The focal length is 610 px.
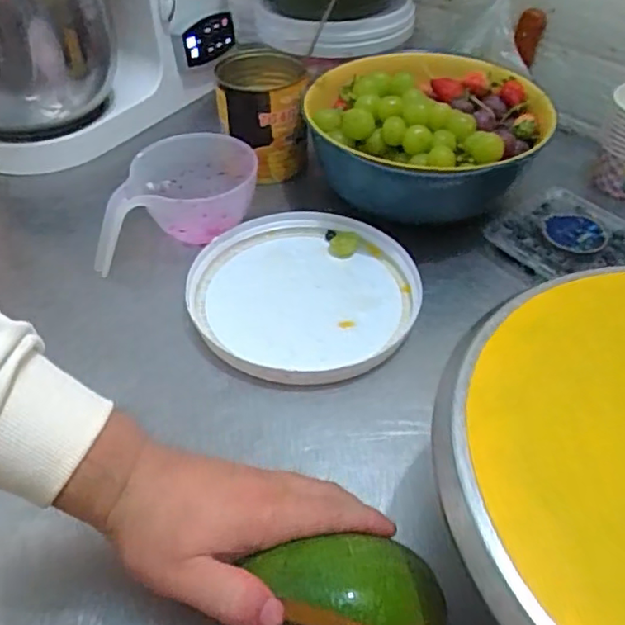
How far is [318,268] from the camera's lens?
0.59 meters

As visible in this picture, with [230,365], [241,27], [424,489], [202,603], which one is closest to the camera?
[202,603]

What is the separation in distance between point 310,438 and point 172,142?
351mm

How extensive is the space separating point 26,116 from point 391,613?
2.090 feet

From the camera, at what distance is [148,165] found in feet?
2.02

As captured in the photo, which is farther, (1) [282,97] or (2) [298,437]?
(1) [282,97]

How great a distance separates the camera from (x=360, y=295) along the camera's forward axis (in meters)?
0.56

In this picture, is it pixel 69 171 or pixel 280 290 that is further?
pixel 69 171

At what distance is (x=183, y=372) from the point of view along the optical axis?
496 mm

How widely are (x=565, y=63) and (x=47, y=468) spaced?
0.70 m

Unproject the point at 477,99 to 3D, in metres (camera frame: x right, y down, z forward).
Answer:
(0.171, -0.221, 0.631)

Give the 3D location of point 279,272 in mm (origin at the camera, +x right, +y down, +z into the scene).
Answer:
(-32, -39, 589)

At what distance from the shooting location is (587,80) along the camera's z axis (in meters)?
0.70

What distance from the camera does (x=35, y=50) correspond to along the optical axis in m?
0.71

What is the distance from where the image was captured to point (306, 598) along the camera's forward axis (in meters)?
0.30

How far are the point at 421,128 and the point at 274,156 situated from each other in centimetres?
18.1

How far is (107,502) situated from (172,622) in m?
0.11

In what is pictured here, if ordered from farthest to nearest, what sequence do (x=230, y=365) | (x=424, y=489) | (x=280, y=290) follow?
(x=280, y=290) → (x=230, y=365) → (x=424, y=489)

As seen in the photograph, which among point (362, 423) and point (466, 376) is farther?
point (362, 423)

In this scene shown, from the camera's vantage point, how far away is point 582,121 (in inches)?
28.25

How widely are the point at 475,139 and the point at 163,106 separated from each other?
43.4 centimetres

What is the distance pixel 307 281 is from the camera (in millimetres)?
580

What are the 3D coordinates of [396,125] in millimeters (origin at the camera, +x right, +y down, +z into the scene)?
(80, -179, 577)
